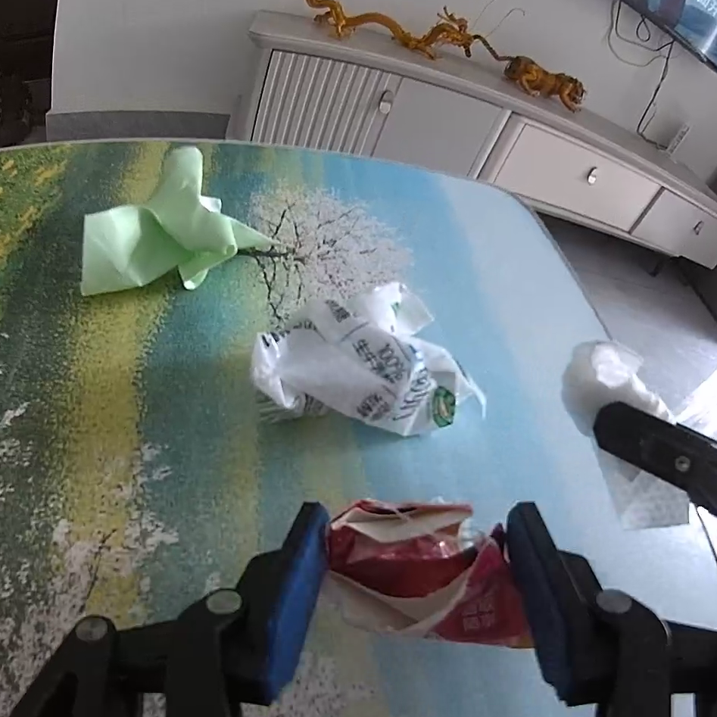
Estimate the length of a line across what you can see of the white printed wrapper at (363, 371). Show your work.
True size ≈ 4.1 cm
Opposite edges: (348, 301), (375, 425)
Size in pixels = sqrt((375 - 348)^2 + (425 - 301)^2) = 127 px
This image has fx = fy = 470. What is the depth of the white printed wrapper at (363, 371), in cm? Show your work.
Distance from the camera = focal length * true size / size in pixels = 470 * 4.1 / 127 = 15.2 cm
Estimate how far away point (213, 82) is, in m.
0.950
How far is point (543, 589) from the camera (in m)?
0.086
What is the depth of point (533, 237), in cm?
33.3
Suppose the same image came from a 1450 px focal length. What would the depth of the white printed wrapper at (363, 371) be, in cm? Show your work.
Distance from the camera = focal length * true size / size in pixels = 1450 * 4.1 / 127 = 46.8 cm
